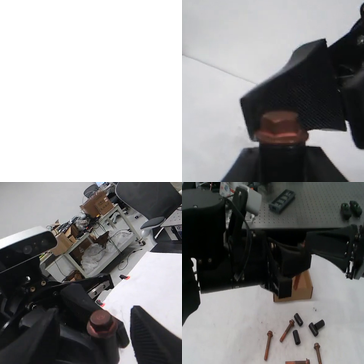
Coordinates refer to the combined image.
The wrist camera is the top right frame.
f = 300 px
est. distance the surface at (245,170) to the bolt at pixel (281,126): 21mm.
3D dist the surface at (219,38) to the surface at (202,11): 74mm.
the bolt at pixel (281,126) depth estimate: 108mm.
the surface at (242,133) observed depth: 617mm.
the surface at (325,181) depth: 88mm.
camera range to the surface at (245,170): 96mm.
farther target (the surface at (219,38), the surface at (271,178)): The surface at (219,38).
real distance the surface at (325,181) to the surface at (242,133): 538mm.
